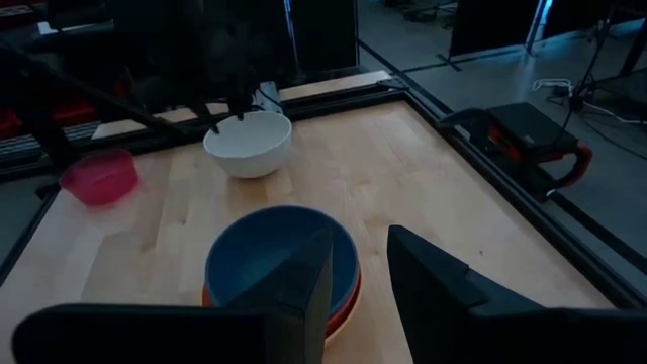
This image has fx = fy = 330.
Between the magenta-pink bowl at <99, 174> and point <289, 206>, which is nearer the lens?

point <289, 206>

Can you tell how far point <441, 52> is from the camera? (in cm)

351 centimeters

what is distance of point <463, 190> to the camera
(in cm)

51 centimeters

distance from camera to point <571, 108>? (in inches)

93 inches

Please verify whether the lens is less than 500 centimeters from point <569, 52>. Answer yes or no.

yes

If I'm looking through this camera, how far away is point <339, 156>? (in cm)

61 centimeters

